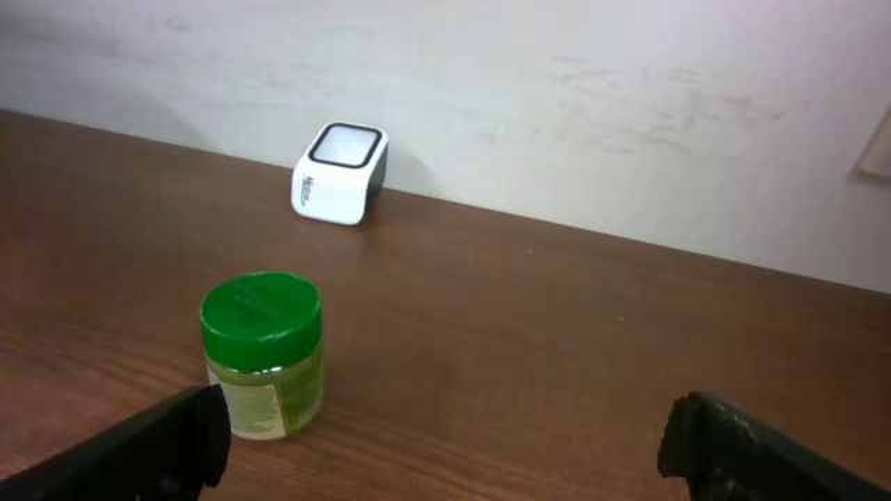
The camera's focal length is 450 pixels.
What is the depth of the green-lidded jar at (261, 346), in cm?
27.1
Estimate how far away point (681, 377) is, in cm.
37.8
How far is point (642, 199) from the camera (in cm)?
58.1
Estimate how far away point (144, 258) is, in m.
0.433
